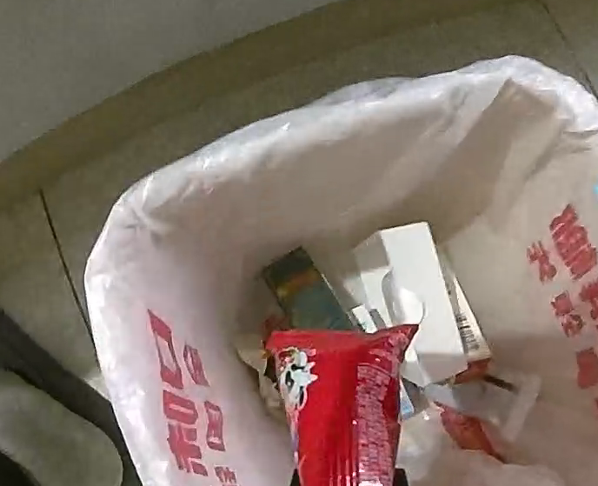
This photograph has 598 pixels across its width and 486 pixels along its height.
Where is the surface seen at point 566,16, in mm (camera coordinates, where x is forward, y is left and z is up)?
(445, -249, 236)

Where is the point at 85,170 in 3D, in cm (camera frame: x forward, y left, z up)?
(43.6, 18.4, 6.8)

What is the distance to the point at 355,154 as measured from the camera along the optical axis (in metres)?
0.221

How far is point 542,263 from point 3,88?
0.907ft

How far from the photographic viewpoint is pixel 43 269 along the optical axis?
0.425 m

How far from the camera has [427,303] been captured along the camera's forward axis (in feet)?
1.013

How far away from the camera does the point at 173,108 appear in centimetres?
42.8

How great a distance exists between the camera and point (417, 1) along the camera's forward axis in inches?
15.80

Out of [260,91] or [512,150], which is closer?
[512,150]

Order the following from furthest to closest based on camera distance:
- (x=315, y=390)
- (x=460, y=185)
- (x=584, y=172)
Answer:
(x=460, y=185) → (x=584, y=172) → (x=315, y=390)

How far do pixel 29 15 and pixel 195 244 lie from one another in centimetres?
13.0

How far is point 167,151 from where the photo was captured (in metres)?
0.435

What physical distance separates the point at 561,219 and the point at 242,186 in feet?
0.513

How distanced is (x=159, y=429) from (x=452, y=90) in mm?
173

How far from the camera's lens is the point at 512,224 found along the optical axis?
0.970 ft

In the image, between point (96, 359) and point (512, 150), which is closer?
point (512, 150)

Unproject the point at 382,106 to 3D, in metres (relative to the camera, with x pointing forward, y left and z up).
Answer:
(0.199, -0.031, 0.053)

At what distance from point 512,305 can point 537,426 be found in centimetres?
8.0

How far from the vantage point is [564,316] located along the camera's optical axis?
0.268 m

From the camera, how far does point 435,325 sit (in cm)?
30.7

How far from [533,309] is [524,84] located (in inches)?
6.22

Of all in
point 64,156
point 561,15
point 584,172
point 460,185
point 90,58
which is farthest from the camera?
point 561,15
